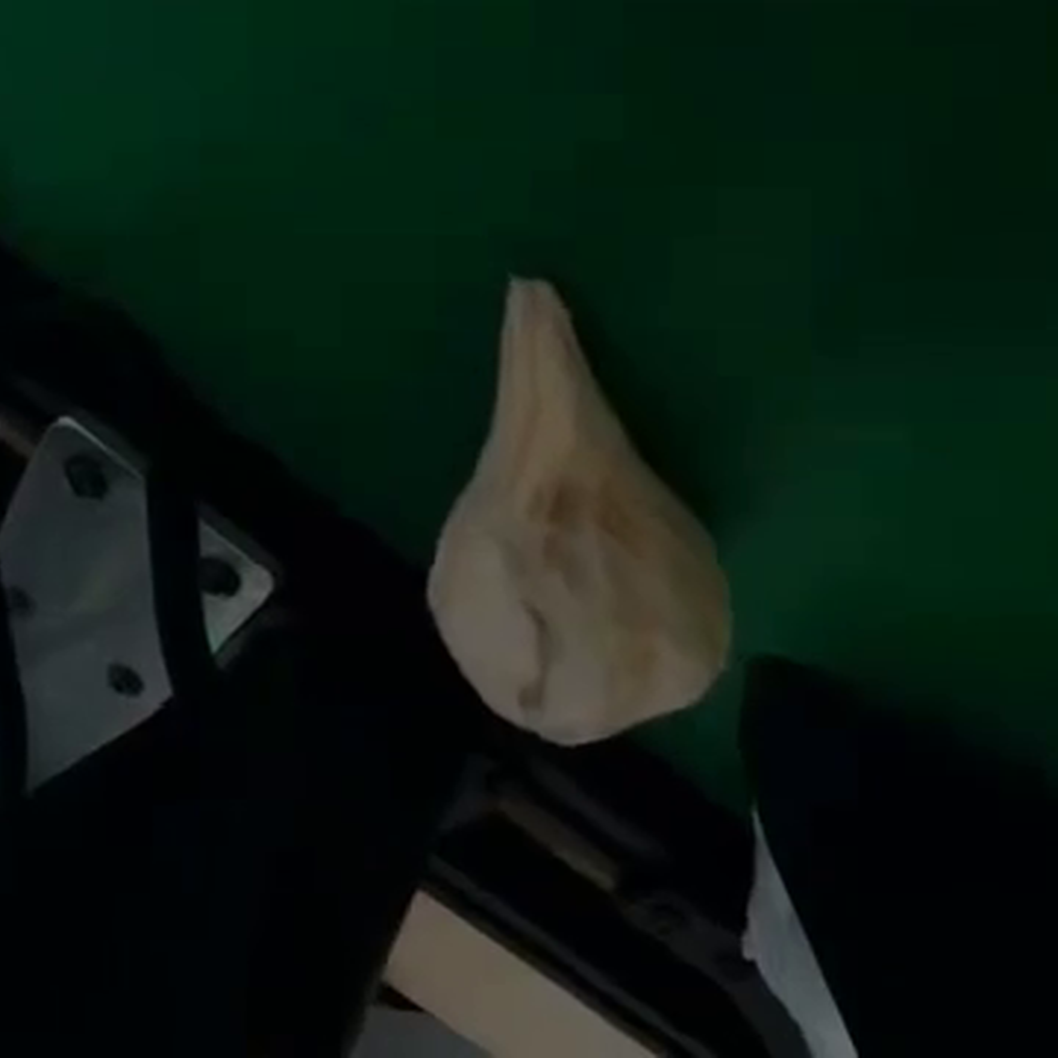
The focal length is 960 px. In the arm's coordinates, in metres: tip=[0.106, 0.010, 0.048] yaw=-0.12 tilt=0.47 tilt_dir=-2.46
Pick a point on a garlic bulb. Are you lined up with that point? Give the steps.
Garlic bulb: at (580, 559)
Spot straight below the gripper: (607, 491)
Gap right in the picture ≈ -0.002 m
Gap up in the picture ≈ -0.007 m
Picture right, in the arm's axes = (cos(yaw), sin(yaw)) = (cos(-0.12), sin(-0.12)) = (0.993, -0.120)
Picture up, in the arm's axes = (-sin(yaw), cos(yaw)) = (0.120, 0.993)
Move = gap right · picture right + gap up · picture up = -0.002 · (0.993, -0.120) + (-0.007) · (0.120, 0.993) = (-0.003, -0.007) m
Target = tip + move = (0.106, 0.010) + (-0.003, -0.007) = (0.103, 0.003) m
Length of the move = √((-0.003)² + (-0.007)²) = 0.008 m
Lined up (within 0.02 m)? 0.008 < 0.02, so yes
